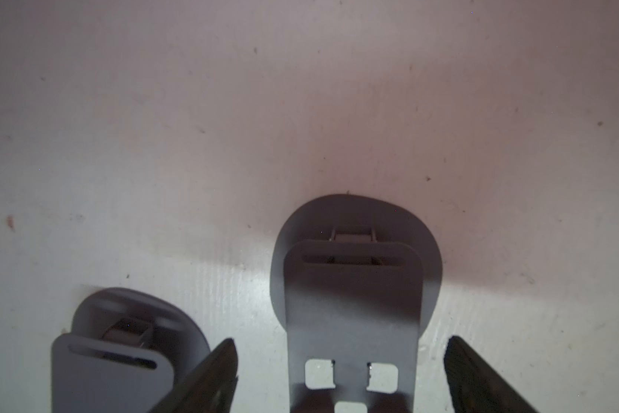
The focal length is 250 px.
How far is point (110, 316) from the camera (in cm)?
13.3
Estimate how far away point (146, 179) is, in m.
0.12
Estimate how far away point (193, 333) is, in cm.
14.0
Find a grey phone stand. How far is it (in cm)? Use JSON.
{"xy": [364, 323], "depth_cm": 9.0}
